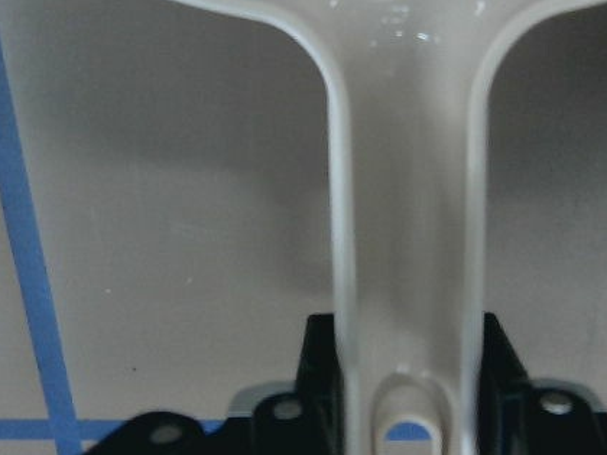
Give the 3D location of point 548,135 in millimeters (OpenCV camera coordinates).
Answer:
(74, -28, 198)

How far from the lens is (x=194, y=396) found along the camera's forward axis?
0.250 meters

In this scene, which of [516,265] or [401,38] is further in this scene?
[516,265]

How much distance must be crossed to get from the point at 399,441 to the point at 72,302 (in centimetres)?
12.5

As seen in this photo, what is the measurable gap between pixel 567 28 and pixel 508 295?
3.51 inches

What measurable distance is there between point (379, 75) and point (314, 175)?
6.4cm

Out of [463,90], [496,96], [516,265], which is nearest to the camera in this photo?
[463,90]

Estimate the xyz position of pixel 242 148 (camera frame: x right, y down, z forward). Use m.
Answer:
(-0.018, -0.024, 0.205)

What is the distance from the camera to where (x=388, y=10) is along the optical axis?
0.144 metres

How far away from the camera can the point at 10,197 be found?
0.217 meters

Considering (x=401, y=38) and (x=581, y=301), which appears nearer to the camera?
(x=401, y=38)

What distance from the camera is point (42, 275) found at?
0.230 metres

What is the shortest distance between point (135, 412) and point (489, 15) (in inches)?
7.54

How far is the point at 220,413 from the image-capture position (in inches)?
9.95

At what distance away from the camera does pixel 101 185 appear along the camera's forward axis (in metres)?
0.214

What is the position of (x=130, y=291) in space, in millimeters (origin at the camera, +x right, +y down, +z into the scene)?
(-57, 21, 231)

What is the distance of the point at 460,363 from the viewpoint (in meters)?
0.150

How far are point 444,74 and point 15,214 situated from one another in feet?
0.480

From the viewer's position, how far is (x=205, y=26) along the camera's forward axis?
0.189m

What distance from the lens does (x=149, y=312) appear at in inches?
9.23

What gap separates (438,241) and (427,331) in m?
0.021

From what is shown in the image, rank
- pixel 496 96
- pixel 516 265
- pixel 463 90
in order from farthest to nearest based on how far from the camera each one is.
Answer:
pixel 516 265 → pixel 496 96 → pixel 463 90

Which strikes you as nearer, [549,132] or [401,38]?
[401,38]
